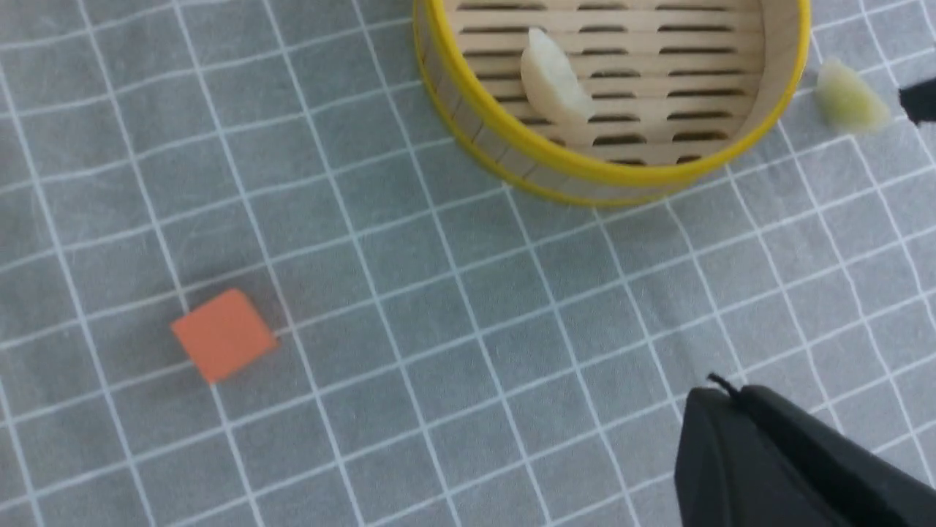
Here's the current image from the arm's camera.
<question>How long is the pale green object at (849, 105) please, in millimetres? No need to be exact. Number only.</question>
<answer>56</answer>
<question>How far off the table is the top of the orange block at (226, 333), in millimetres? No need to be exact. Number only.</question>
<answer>35</answer>
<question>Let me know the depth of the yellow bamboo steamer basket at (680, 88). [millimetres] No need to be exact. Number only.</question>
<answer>394</answer>
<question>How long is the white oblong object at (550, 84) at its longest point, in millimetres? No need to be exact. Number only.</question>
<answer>51</answer>
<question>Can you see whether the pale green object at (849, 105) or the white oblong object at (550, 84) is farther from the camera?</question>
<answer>pale green object</answer>
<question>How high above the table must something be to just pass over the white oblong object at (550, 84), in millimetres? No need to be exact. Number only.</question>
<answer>37</answer>
